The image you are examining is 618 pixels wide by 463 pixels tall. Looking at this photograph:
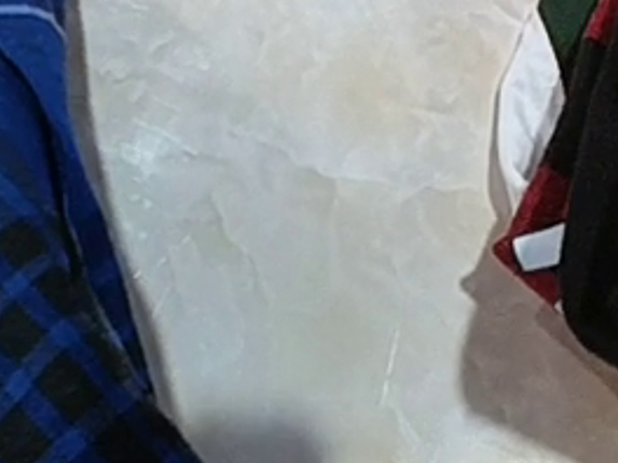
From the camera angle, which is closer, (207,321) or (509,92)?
(207,321)

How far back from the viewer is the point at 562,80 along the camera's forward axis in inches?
8.06

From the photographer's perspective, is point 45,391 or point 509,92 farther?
point 509,92

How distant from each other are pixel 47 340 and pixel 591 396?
14.0 centimetres

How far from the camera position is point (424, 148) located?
0.681 feet

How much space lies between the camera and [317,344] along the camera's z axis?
0.630 ft

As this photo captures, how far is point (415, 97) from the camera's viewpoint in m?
0.210

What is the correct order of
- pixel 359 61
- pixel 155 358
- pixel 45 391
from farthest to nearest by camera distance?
1. pixel 359 61
2. pixel 155 358
3. pixel 45 391

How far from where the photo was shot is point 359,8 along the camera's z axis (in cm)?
21.2

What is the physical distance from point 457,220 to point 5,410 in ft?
0.397

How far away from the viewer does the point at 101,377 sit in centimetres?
14.5

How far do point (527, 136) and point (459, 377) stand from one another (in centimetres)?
6.4

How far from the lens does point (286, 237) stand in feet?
0.642

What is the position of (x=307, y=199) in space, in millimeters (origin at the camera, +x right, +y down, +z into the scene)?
(0, -8, 199)

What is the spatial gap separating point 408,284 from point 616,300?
9.0cm

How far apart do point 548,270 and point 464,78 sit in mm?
72

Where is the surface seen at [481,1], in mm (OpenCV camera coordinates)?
(50, -66, 220)

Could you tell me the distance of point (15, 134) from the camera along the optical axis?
6.47 inches

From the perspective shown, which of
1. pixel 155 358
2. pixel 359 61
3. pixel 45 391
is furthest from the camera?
pixel 359 61

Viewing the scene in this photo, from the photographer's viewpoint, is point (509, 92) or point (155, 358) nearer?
point (155, 358)

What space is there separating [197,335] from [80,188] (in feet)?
0.146

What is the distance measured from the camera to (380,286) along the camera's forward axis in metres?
0.198

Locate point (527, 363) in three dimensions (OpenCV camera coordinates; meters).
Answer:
(0.057, 0.034, 0.202)
